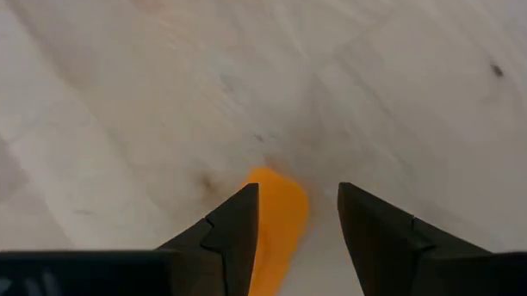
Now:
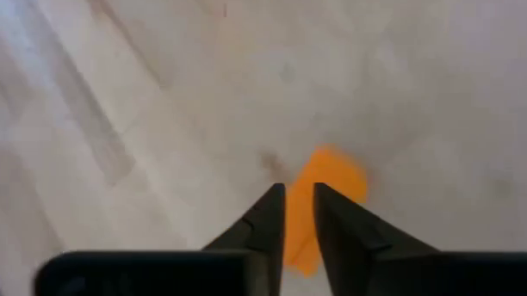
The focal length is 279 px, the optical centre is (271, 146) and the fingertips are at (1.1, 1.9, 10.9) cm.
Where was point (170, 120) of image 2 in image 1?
[81, 128]
